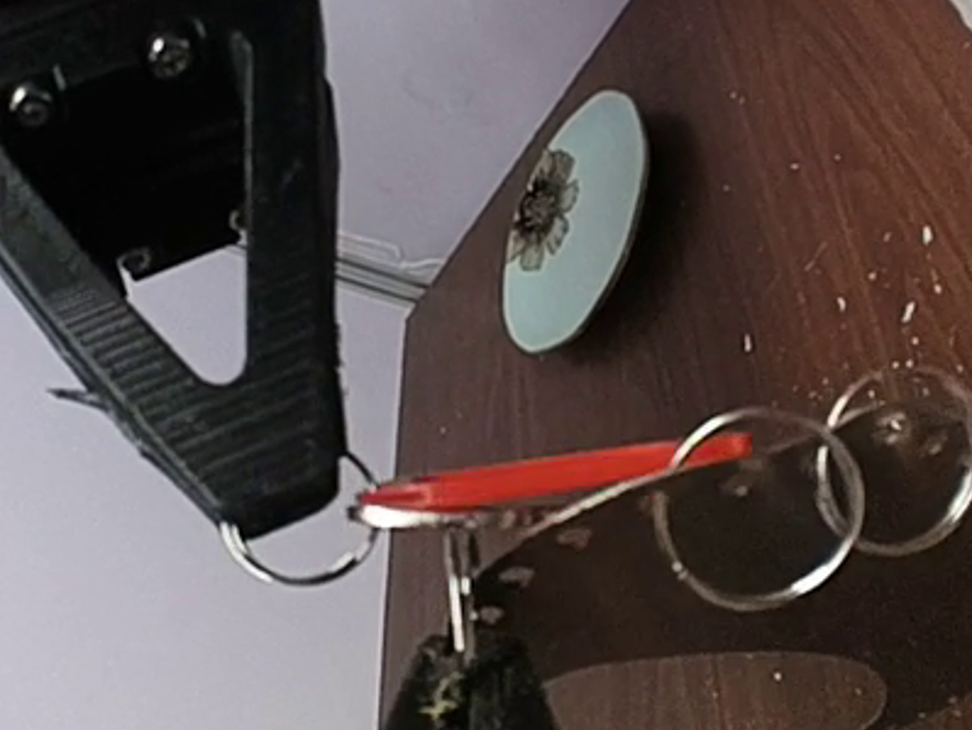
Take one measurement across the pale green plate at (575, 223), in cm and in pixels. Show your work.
Physical size ≈ 19.8 cm
Opposite edges: (532, 352), (620, 90)
Size in pixels = sqrt((620 - 532)^2 + (352 - 90)^2) = 276 px
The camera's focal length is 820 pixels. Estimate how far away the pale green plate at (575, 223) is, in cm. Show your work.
Depth = focal length * physical size / size in pixels = 820 * 19.8 / 276 = 58.8 cm
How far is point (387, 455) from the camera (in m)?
0.869
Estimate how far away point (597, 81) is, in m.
0.673
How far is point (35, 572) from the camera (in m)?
0.637
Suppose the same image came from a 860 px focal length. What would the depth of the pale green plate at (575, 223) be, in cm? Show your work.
Depth = focal length * physical size / size in pixels = 860 * 19.8 / 276 = 61.7 cm
